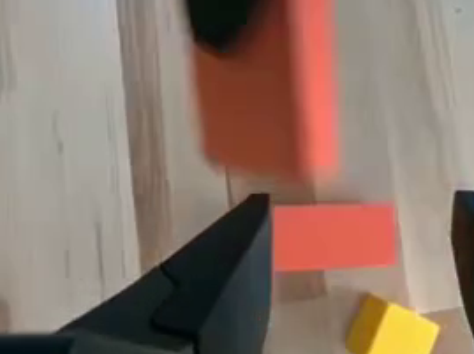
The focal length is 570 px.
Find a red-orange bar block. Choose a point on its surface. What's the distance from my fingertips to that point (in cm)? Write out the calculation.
Where the fingertips would meet: pixel (369, 214), depth ≈ 10.9 cm
Red-orange bar block: pixel (328, 236), depth ≈ 26.3 cm
Ahead = object depth − fingertip depth = 26.3 − 10.9 = 15.4 cm
Right of the fingertips ≈ -0.4 cm
Down from the fingertips ≈ 3.6 cm
Distance = √(ahead² + right² + down²) = √(15.4² + (-0.4)² + 3.6²) = 15.8 cm
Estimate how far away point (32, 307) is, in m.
0.26
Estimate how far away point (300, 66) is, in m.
0.11
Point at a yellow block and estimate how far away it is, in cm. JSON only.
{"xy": [392, 339], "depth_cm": 26.5}
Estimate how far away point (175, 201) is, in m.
0.28
